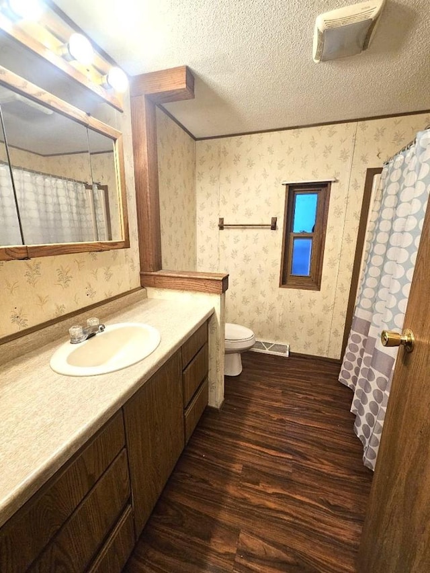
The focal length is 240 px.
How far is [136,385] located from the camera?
785 mm

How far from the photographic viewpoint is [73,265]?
1.17 meters

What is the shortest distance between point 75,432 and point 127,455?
315 mm

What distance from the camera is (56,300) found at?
3.58 ft

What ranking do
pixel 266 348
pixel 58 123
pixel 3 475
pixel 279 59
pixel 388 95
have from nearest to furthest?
pixel 3 475
pixel 58 123
pixel 279 59
pixel 388 95
pixel 266 348

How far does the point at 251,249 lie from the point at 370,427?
1.69 m

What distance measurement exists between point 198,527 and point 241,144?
8.96 feet

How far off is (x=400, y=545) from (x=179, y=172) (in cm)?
238

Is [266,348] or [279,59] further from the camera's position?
[266,348]

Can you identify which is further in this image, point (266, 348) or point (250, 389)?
point (266, 348)

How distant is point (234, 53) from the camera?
4.08 feet

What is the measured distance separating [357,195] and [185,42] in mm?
1681

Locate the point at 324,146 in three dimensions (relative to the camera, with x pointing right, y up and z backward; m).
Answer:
(0.95, 1.22, -2.05)

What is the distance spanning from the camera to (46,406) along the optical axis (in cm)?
68

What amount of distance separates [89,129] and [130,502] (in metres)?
1.56

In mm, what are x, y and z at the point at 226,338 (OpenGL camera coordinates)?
(96, -427, -1929)

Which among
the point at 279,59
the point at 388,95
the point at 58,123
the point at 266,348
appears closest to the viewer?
the point at 58,123

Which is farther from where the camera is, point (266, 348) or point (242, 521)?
point (266, 348)

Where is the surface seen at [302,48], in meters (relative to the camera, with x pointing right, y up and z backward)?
(0.45, 1.22, -1.21)

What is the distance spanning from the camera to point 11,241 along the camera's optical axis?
822mm

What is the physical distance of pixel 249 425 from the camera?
161 cm

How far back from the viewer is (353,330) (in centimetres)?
189

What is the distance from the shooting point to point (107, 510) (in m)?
0.74
